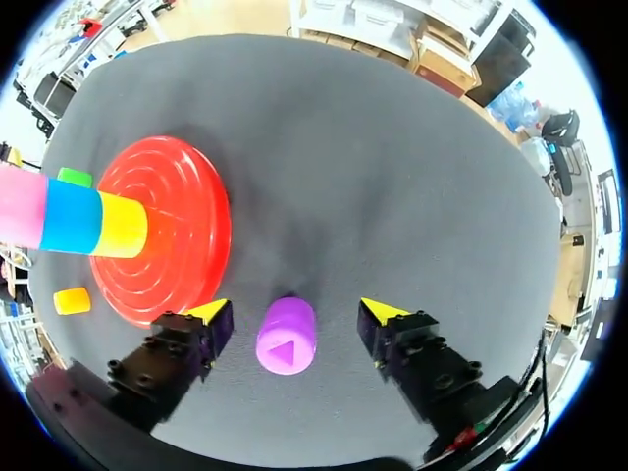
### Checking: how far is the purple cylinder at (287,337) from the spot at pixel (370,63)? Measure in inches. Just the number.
10.0

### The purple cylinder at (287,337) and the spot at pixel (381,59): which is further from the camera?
spot at pixel (381,59)

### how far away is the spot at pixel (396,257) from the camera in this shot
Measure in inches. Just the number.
5.7

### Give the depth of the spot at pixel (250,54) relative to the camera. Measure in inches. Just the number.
6.4

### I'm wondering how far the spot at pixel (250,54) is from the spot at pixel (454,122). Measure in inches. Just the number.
9.2

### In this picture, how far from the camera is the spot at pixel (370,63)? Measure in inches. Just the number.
6.3

